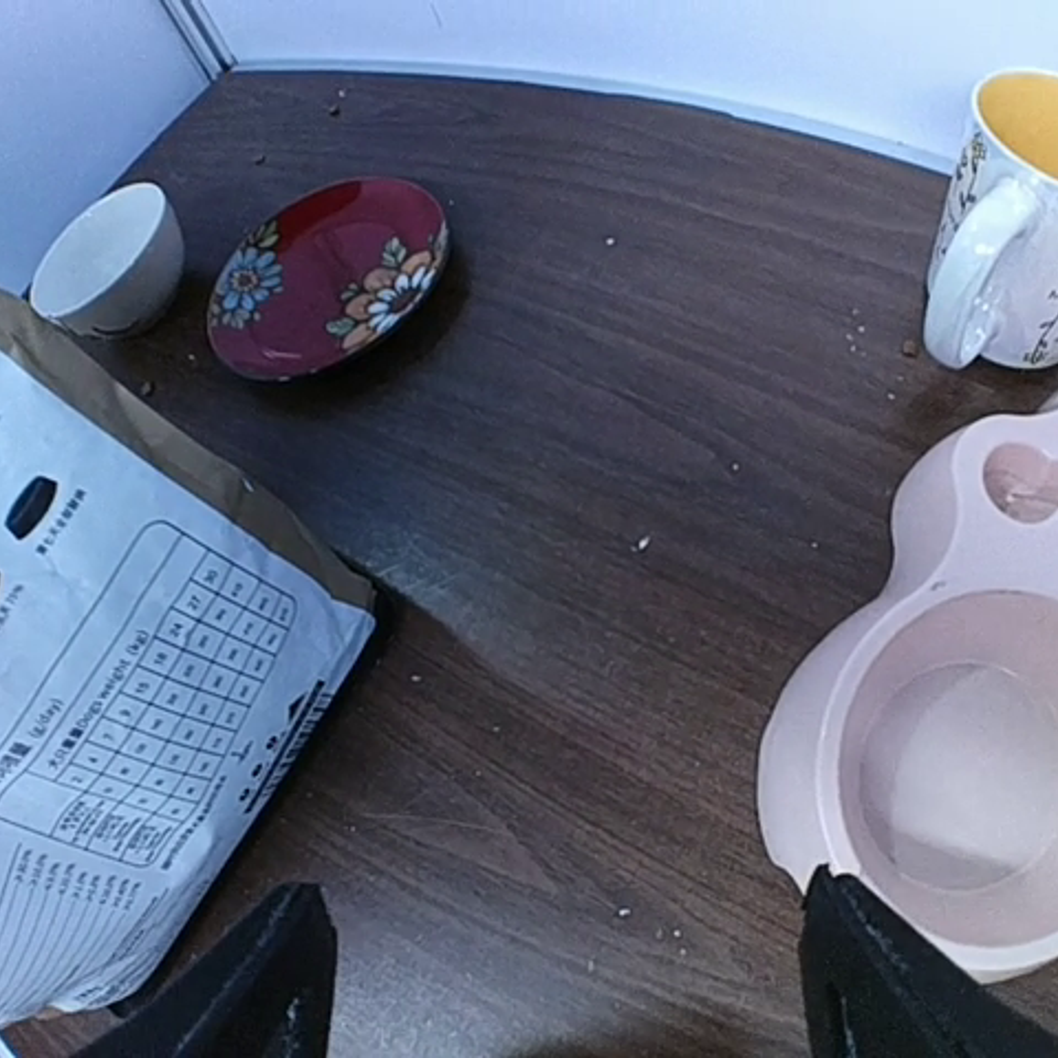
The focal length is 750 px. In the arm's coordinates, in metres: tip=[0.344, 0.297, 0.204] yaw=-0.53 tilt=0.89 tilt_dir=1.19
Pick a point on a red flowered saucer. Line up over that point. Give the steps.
Red flowered saucer: pixel (329, 276)
Spot straight below the gripper: (661, 888)
Error right in the image ~ -0.170 m
Error up in the image ~ 0.329 m
Image right, in the arm's axes = (cos(yaw), sin(yaw)) = (cos(-0.53), sin(-0.53)) = (0.863, -0.506)
Image up, in the arm's axes = (-sin(yaw), cos(yaw)) = (0.506, 0.863)
Move = error right * image right + error up * image up = -0.170 * (0.863, -0.506) + 0.329 * (0.506, 0.863) = (0.020, 0.370) m
Target = tip + move = (0.344, 0.297) + (0.020, 0.370) = (0.364, 0.667) m
Distance to move = sqrt(0.020**2 + 0.370**2) = 0.371 m
Lined up before the move (within 0.02 m)? 0.371 >= 0.02, so no
